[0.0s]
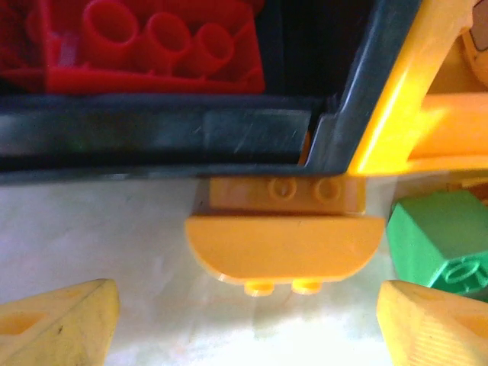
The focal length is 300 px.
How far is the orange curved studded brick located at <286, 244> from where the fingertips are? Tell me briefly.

roughly 1.6 cm

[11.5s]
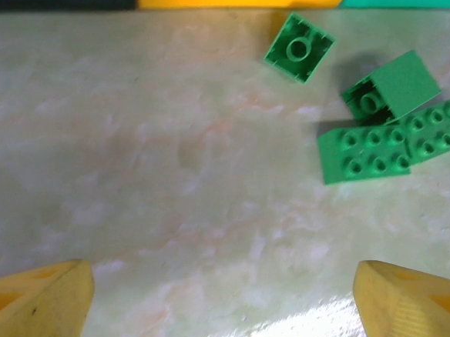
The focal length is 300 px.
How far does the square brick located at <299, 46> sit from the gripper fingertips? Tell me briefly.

Something like 14.3 cm.

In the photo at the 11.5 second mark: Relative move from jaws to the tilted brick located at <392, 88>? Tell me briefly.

About 9.8 cm right, 2.4 cm up and 10.8 cm forward.

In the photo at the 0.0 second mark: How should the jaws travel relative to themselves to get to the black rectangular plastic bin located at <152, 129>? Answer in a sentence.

Go 2.6 cm left, 4.6 cm up and 0.8 cm forward.

